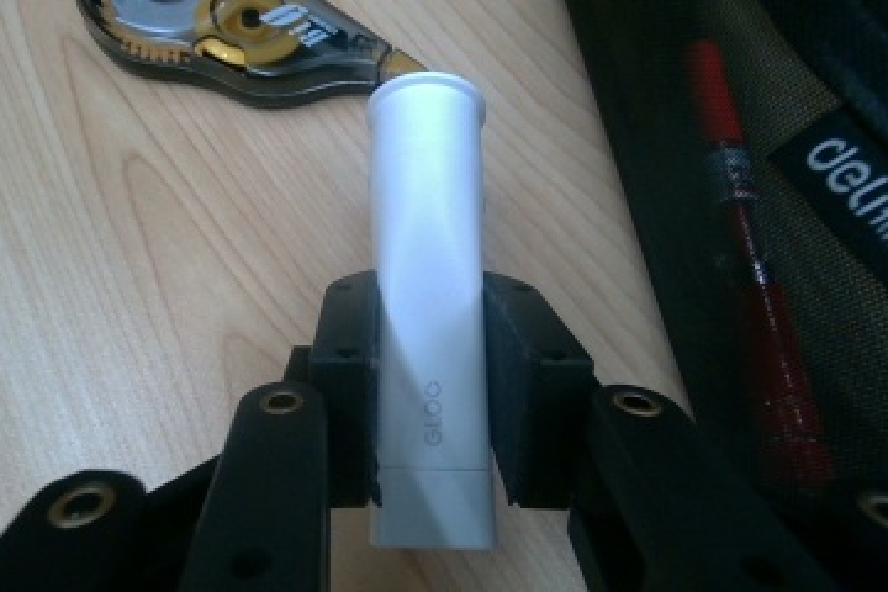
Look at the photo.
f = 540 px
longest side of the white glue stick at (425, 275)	3 inches
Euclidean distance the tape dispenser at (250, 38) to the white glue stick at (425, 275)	4 inches
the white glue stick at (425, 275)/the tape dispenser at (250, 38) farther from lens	The tape dispenser
